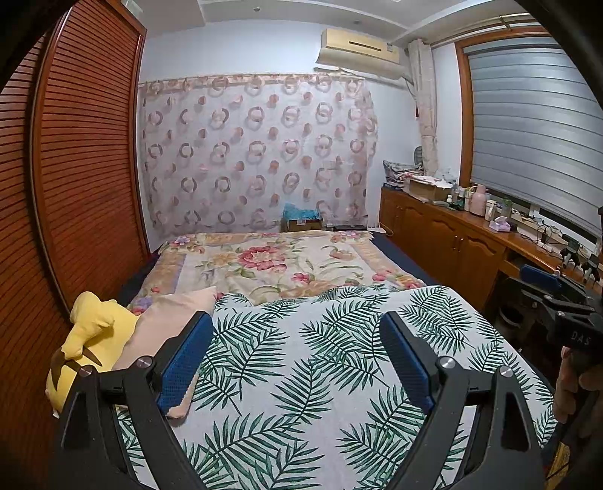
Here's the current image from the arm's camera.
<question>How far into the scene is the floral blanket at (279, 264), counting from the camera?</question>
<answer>1139 millimetres</answer>
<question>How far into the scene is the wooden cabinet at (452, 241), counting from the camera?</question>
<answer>1353 millimetres</answer>
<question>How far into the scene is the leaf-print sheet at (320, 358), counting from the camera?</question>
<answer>311 millimetres</answer>
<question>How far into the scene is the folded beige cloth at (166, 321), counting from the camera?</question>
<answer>311 millimetres</answer>
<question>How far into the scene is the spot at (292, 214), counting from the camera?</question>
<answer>2028 millimetres</answer>
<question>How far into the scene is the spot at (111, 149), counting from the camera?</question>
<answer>696 millimetres</answer>
